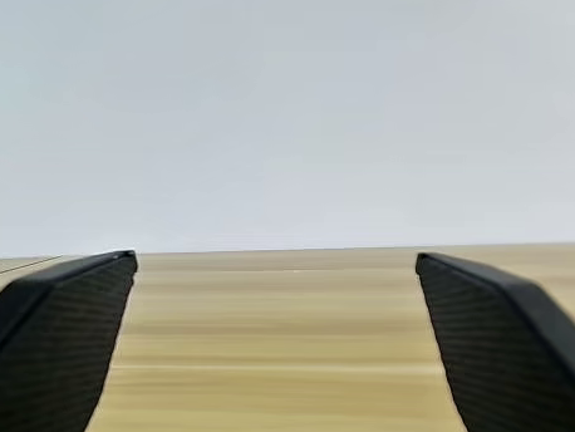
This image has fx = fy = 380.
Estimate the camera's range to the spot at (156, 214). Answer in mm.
640
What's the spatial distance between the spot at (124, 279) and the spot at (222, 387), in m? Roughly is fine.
0.22
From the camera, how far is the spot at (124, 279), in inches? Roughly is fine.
4
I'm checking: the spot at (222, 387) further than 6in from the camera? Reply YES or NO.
YES
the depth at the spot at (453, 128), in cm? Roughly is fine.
56
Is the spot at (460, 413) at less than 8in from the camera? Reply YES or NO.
YES
